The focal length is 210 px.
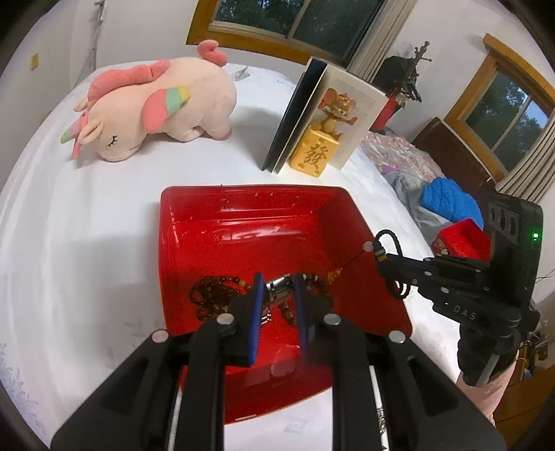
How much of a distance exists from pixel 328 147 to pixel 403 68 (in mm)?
2262

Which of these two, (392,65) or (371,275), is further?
(392,65)

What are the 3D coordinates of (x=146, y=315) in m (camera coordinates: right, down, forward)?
(-0.140, 0.092, 0.181)

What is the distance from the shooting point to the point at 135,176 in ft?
0.890

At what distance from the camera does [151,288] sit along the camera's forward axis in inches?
7.87

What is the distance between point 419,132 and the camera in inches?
81.60

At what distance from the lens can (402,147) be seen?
6.054 ft

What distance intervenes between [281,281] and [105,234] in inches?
9.45

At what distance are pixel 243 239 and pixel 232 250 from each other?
0.076ft

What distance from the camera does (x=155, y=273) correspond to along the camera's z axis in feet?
0.693

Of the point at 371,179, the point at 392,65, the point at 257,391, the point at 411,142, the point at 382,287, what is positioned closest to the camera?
the point at 257,391

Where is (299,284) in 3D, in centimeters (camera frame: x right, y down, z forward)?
(1.1, 2.9, 10.8)

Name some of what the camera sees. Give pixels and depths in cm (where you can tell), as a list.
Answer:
- red tray [194, 250]: 24.6 cm
- pink unicorn plush [156, 108]: 22.5 cm
- small red box [461, 239]: 57.0 cm
- silver metal watch band [278, 290]

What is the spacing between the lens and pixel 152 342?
0.200 feet

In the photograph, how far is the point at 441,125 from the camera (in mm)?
1753

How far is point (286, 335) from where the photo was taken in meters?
0.222

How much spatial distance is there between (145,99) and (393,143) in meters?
2.222

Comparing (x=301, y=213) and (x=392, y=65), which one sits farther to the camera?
(x=392, y=65)
